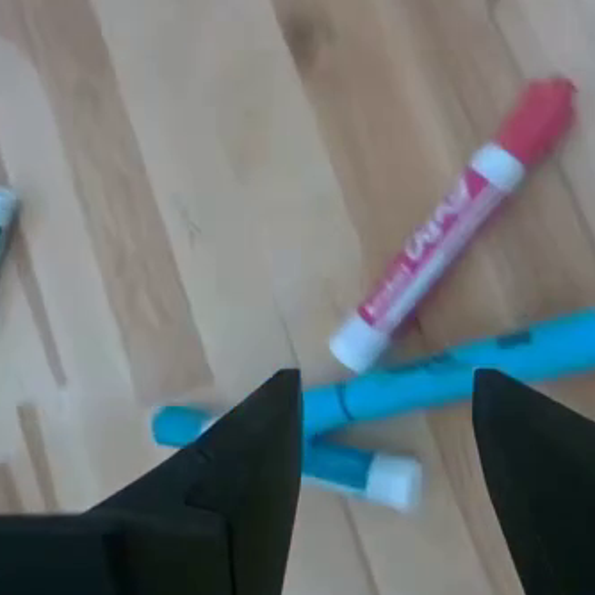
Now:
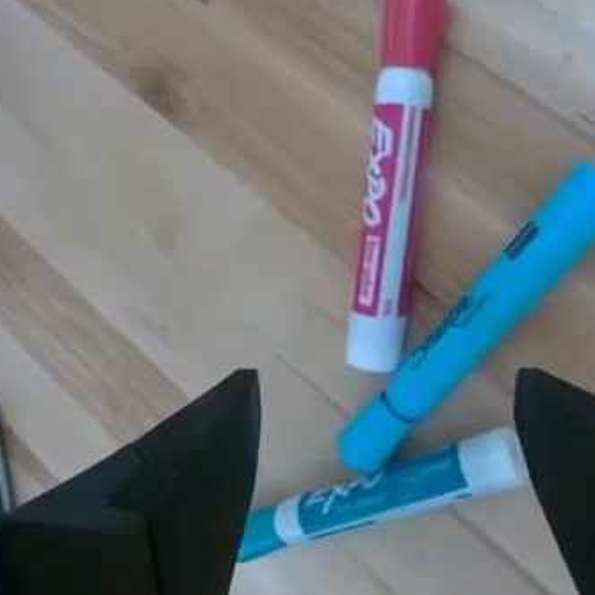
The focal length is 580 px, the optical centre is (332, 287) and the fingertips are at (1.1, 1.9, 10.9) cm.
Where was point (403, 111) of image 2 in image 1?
[487, 187]
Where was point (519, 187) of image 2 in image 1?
[538, 294]
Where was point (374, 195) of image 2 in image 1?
[426, 235]
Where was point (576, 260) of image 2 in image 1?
[545, 377]
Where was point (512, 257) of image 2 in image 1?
[500, 347]
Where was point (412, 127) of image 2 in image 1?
[486, 205]
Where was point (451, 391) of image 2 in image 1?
[395, 414]
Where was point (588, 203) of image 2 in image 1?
[580, 342]
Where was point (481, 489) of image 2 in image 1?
[374, 497]
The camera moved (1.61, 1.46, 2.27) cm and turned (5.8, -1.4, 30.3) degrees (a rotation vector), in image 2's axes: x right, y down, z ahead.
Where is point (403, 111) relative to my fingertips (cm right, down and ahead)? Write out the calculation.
Same point in image 1: (487, 187)
Lens distortion: small
Without the rotation = (487, 187) rotated by (-5.8, 1.4, -30.3) degrees = (443, 177)
Parallax in y = 177 - 111 = 66 px
Pixels from centre = 177 - 287 = -110 px
Depth = (focal length × move down - pixels from centre × move ahead) / parallax = (580 × 1.46 - (-110) × 2.27) / 66 = (846.8 - (-249.7)) / 66 = 1096.5 / 66 = 16.6 cm
Right of the camera = (x - centre x) × depth / focal length = (403 - 332) × 16.6 / 580 = 2.0 cm
Down from the camera = (y - centre y) × depth / focal length = (111 - 287) × 16.6 / 580 = -5.0 cm
Offset = (right, down, depth) - fingertips = (2.0, -5.0, 16.6) - (1.1, 1.9, 10.9) = (0.9, -6.9, 5.7) cm
Between the fingers? no
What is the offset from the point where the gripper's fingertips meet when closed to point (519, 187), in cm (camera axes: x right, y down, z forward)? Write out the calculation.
Same point in image 1: (538, 294)
Lens distortion: small
Without the rotation = (538, 294) rotated by (-5.8, 1.4, -30.3) degrees = (543, 241)
Parallax in y = 241 - 187 = 54 px
Pixels from centre = 241 - 287 = -46 px
Depth = (focal length × move down - pixels from centre × move ahead) / parallax = (580 × 1.46 - (-46) × 2.27) / 54 = (846.8 - (-104.42)) / 54 = 951.22 / 54 = 17.6 cm
Right of the camera = (x - centre x) × depth / focal length = (519 - 332) × 17.6 / 580 = 5.7 cm
Down from the camera = (y - centre y) × depth / focal length = (187 - 287) × 17.6 / 580 = -3.0 cm
Offset = (right, down, depth) - fingertips = (5.7, -3.0, 17.6) - (1.1, 1.9, 10.9) = (4.6, -4.9, 6.7) cm
Between the fingers? no
